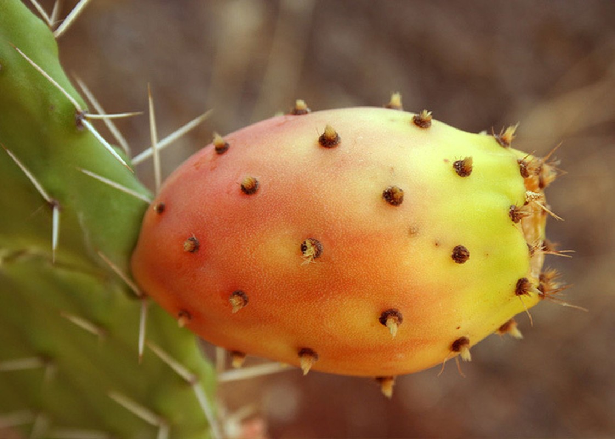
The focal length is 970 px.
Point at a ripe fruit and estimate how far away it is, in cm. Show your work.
Position in the image: (350, 240)
Opposite edges: (135, 249), (541, 234)
Size in pixels = sqrt((541 - 135)^2 + (249 - 234)^2) = 406 px
Real size: about 7.4 cm
Distance = focal length * real size / size in pixels = 970 * 7.4 / 406 = 17.7 cm
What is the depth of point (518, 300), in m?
0.182
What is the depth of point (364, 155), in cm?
17.6
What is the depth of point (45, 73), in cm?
18.8
